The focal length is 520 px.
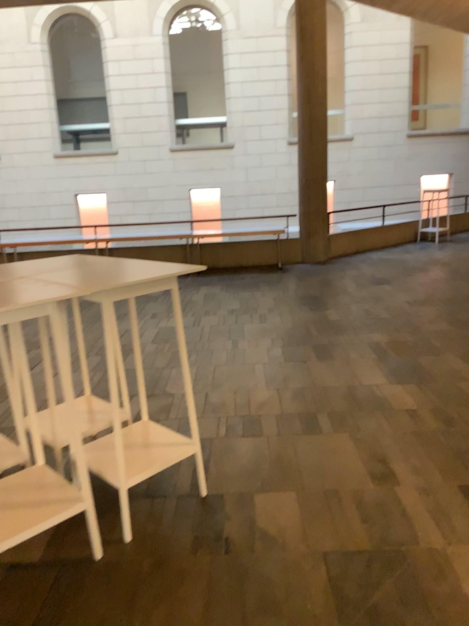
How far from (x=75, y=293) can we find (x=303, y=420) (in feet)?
6.24

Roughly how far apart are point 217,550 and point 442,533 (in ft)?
3.27

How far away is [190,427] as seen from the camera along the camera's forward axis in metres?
2.53

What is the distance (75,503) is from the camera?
215 centimetres

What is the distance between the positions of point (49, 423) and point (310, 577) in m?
1.62

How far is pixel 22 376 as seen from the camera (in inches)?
99.3

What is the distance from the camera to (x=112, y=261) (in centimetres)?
257

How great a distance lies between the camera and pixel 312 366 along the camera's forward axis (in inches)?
176

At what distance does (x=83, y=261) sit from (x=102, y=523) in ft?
4.12

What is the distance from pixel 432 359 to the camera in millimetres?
4465

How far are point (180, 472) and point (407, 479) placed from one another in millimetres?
1207

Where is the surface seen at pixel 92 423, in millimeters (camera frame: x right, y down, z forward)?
(-795, 661, 2928)

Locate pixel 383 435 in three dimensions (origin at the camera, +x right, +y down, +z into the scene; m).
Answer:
(0.93, 0.80, 3.20)

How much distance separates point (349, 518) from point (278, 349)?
8.49 feet

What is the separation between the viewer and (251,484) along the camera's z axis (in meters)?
2.74

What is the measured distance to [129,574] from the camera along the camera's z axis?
7.02 feet

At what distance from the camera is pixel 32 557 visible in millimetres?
2271

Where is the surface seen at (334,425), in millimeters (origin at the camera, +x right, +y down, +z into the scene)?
(658, 775, 3367)
